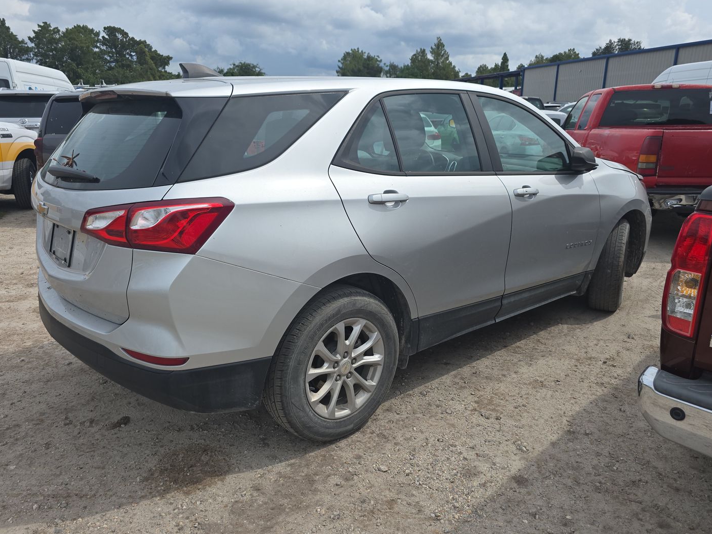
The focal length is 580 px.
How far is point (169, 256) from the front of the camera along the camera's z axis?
226 centimetres

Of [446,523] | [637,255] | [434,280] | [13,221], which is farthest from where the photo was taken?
[13,221]

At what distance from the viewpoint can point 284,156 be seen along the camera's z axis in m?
2.58

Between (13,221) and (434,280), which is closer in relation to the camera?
(434,280)

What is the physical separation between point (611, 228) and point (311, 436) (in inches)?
114

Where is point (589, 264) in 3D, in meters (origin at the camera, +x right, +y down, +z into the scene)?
(1.71, -0.02, 4.35)

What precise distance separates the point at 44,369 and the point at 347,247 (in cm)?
238

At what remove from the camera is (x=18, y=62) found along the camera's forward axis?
51.3ft

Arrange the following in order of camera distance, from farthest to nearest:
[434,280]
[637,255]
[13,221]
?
[13,221] > [637,255] > [434,280]

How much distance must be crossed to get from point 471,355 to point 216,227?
2.30 metres

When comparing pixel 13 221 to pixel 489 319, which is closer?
pixel 489 319

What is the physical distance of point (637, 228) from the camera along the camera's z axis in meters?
4.81

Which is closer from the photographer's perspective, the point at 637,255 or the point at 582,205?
the point at 582,205

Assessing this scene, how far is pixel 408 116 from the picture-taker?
3178 millimetres

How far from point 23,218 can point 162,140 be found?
25.0ft

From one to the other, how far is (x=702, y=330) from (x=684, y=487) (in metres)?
0.97

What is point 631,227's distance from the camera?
4.84 metres

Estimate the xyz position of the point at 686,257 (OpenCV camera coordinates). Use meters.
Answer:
(1.19, -0.03, 2.13)

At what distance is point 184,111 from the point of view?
2.43m

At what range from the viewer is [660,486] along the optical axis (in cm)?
264

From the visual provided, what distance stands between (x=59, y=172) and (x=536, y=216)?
8.92 feet

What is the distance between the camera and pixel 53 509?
2.44 metres

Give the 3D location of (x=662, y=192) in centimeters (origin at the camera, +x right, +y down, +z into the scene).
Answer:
(340, -83, 660)
